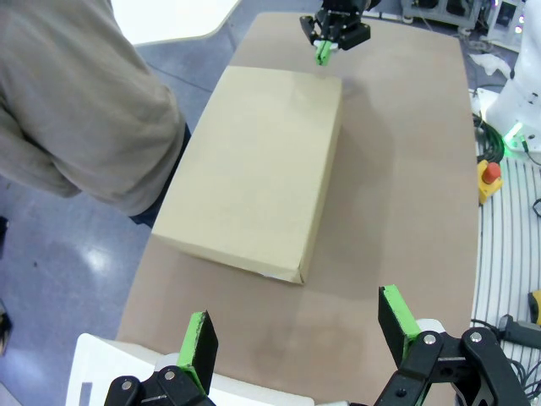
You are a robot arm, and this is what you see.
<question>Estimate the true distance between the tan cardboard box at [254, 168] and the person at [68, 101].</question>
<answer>36.7 cm</answer>
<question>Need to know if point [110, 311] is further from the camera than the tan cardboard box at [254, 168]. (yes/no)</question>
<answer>Yes</answer>
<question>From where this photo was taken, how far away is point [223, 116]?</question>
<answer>49.0 cm</answer>
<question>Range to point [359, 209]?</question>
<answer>52.0 cm</answer>
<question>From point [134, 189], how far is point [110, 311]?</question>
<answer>121.5 cm</answer>
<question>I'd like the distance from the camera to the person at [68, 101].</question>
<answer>44.9 cm</answer>
